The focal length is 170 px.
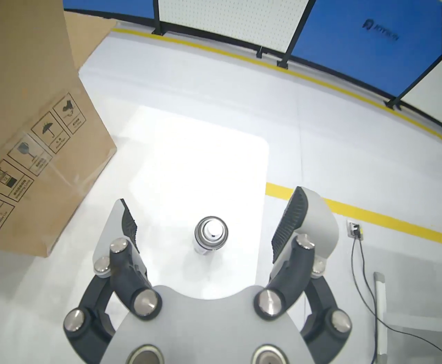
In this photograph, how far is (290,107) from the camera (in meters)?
1.53

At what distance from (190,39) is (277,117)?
1491 mm

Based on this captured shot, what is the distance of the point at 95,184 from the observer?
1.038ft

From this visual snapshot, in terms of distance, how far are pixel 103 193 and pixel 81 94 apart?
0.561 feet

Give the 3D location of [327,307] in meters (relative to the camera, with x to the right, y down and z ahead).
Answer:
(0.048, 0.054, 0.069)

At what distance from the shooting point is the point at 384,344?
73.7cm

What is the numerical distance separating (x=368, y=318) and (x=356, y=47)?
7.817ft

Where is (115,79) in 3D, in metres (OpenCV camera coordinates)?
(-0.876, -0.898, 1.378)

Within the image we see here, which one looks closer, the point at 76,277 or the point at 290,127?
the point at 76,277

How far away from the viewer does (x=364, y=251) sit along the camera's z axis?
97.6 centimetres

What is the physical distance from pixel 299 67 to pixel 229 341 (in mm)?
2549

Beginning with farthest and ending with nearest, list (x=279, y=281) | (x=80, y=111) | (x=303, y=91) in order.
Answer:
(x=303, y=91) → (x=80, y=111) → (x=279, y=281)

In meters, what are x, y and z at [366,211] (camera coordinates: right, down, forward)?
(1.049, 0.199, 1.117)

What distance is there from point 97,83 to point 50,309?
1.67 m

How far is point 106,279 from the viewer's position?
3.09 inches

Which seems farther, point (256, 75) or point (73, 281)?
point (256, 75)

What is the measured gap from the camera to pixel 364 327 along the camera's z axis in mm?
790

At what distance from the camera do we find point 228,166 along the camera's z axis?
0.38 metres

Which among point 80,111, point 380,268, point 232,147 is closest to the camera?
point 80,111

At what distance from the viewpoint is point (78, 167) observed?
0.27 meters

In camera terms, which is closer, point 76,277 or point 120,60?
point 76,277

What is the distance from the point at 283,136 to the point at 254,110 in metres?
0.35

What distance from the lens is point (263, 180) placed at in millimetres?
375
